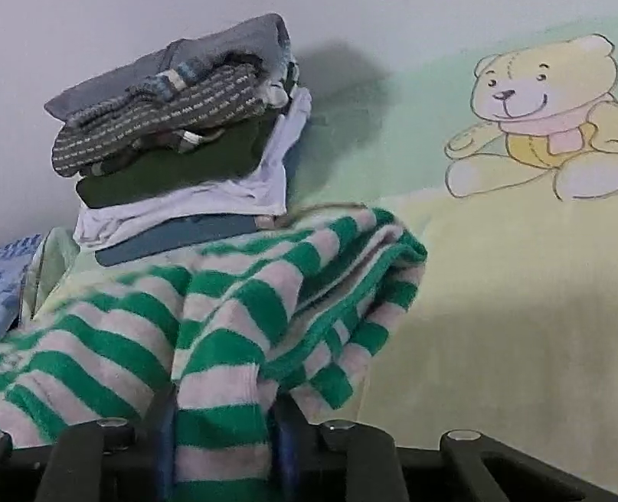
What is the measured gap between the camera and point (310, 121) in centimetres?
63.0

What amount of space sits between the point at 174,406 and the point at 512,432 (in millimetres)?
203

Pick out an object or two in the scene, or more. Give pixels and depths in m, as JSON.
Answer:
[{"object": "yellow-green bear-print blanket", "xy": [609, 336], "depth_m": 0.269}]

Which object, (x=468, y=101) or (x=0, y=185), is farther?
(x=0, y=185)

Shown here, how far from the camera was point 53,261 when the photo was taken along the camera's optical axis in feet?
2.505

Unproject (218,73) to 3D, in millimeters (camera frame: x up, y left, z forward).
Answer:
(150, 73, 462)

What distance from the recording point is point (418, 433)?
0.925 feet

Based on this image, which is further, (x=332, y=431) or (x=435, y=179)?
(x=435, y=179)

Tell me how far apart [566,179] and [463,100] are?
17.3 centimetres

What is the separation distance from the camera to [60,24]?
0.651 metres

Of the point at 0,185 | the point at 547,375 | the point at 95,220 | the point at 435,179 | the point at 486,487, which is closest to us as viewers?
the point at 486,487

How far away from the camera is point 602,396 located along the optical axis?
247 millimetres

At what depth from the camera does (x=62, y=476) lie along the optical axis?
0.235 feet

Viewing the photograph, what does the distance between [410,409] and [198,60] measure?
329 mm

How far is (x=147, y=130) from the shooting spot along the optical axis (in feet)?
1.558

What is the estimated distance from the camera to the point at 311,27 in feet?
1.981

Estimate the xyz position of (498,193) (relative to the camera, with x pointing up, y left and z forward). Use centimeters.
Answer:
(4.1, -13.7, 39.7)

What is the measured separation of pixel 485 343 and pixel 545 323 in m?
0.036
